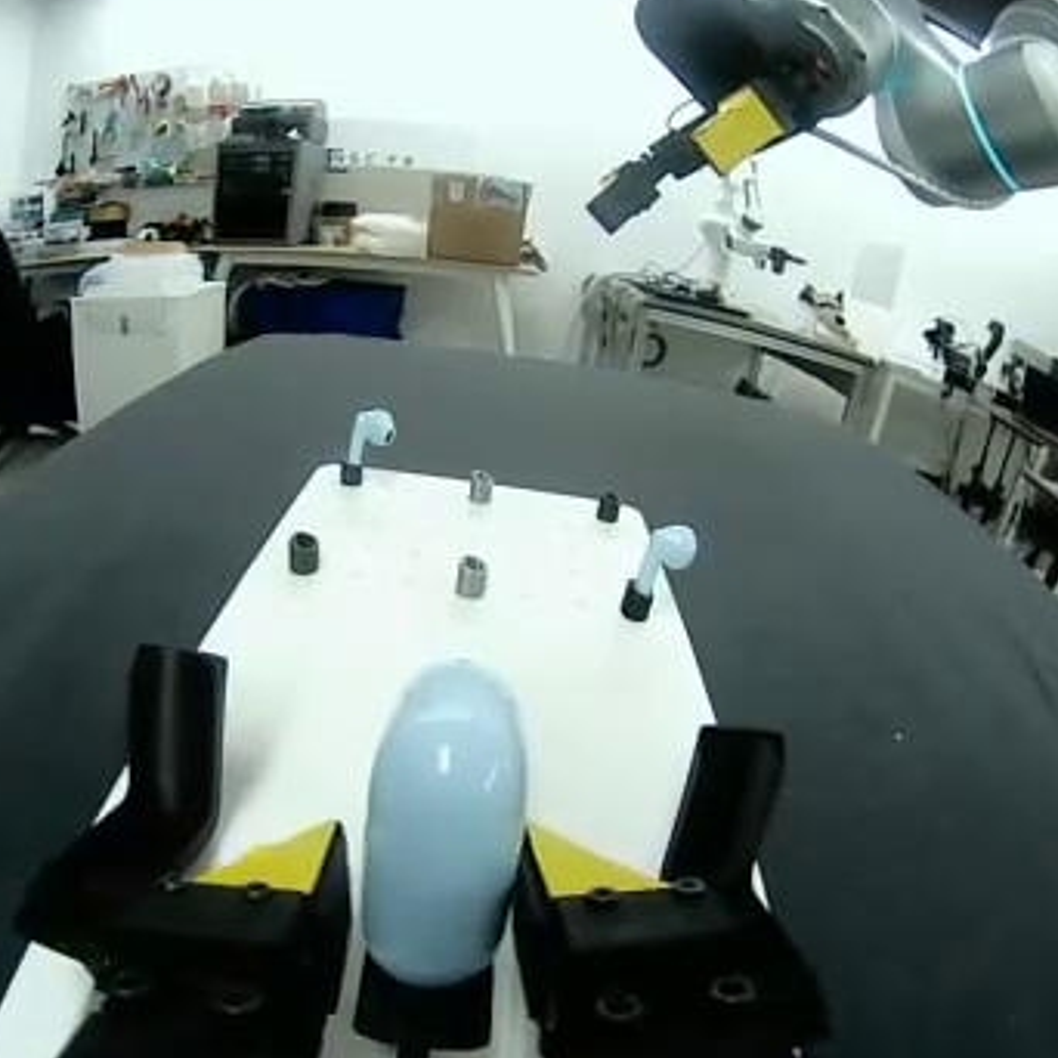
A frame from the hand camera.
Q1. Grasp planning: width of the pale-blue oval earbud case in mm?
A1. 23 mm

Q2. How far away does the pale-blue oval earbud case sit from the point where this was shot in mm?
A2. 87 mm

